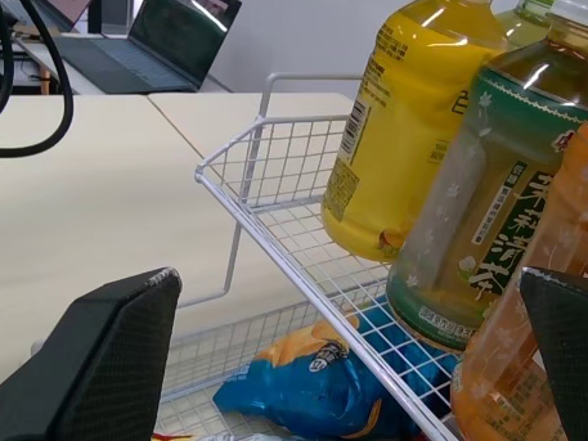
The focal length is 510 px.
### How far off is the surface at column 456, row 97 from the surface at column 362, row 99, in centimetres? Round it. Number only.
5

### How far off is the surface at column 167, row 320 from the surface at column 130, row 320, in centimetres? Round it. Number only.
2

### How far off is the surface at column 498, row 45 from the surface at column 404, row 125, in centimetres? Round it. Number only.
5

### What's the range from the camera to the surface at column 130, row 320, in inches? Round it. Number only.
3

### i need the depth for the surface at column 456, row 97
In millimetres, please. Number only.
213

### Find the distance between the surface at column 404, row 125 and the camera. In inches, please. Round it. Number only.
9

